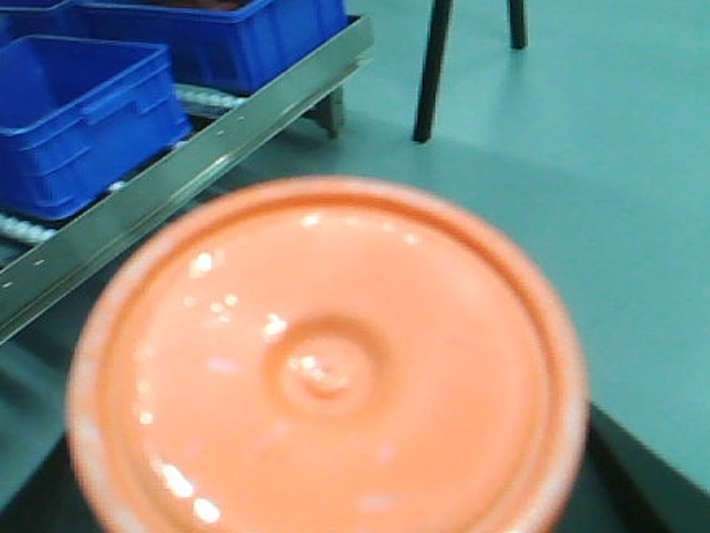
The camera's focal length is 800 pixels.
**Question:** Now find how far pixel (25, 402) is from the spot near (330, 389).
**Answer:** About 143.3 cm.

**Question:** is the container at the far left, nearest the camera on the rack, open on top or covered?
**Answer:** open on top

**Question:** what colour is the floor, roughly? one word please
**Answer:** green

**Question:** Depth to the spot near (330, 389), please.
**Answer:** About 8.9 cm.

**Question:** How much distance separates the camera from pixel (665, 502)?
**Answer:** About 9.3 cm.

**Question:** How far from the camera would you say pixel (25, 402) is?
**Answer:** About 138.6 cm.

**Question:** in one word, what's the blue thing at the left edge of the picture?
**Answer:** bin

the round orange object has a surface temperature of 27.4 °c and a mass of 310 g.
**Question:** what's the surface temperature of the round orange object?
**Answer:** 27.4 °c

